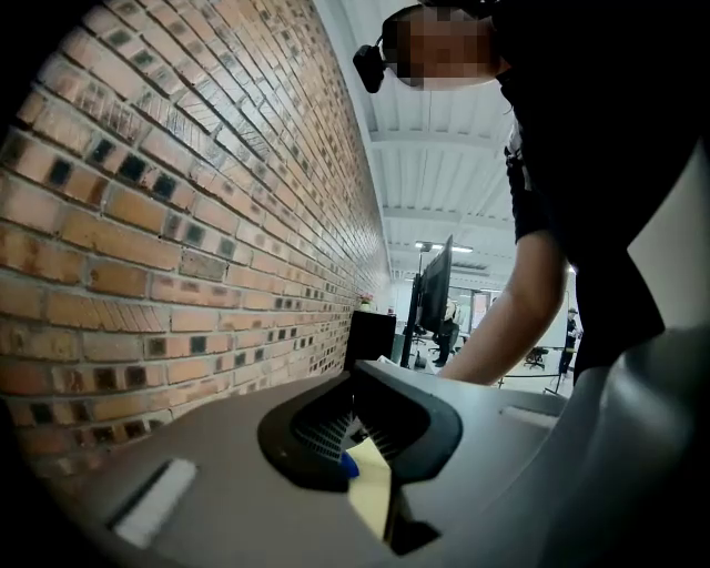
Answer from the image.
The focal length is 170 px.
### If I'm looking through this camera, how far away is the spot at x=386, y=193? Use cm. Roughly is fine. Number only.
260

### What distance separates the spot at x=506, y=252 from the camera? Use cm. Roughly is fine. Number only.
350

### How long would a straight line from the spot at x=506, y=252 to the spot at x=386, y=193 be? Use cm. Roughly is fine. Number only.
364

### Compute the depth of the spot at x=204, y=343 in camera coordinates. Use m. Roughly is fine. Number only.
0.31

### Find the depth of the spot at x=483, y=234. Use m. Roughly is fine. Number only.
3.01

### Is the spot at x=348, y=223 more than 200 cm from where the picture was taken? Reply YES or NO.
NO.

